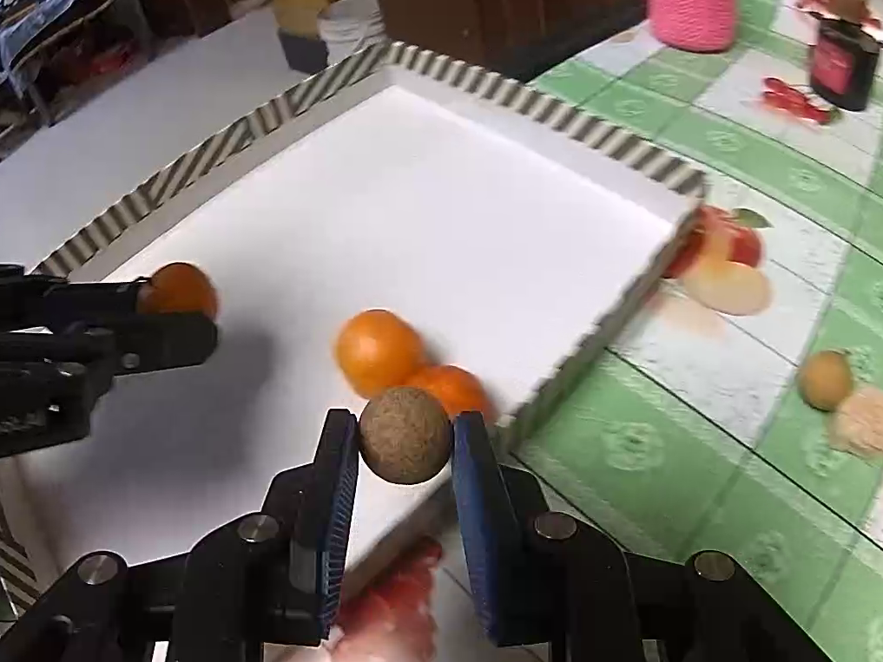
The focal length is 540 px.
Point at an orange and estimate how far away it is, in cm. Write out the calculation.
Pixel: (378, 350)
Edge pixels: (342, 370), (413, 329)
Size in the image = √((413 − 342)² + (370 − 329)²) = 82 px
Real size ≈ 2.9 cm
Distance from the camera = focal length × real size ÷ size in the image = 540 × 2.9 ÷ 82 = 19.1 cm
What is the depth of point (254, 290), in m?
0.25
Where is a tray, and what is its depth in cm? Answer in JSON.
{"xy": [412, 182], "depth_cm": 28.3}
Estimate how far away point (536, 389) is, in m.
0.16
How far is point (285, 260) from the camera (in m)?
0.26
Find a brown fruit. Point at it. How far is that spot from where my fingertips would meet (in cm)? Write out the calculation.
Where the fingertips would meet: at (405, 435), depth ≈ 12.9 cm
Brown fruit: at (408, 436), depth ≈ 11.3 cm
Forward = object depth − fingertip depth = 11.3 − 12.9 = -1.6 cm
Right of the fingertips ≈ 0.1 cm
Down from the fingertips ≈ -0.4 cm
Distance = √(forward² + right² + down²) = √((-1.6)² + 0.1² + (-0.4)²) = 1.7 cm
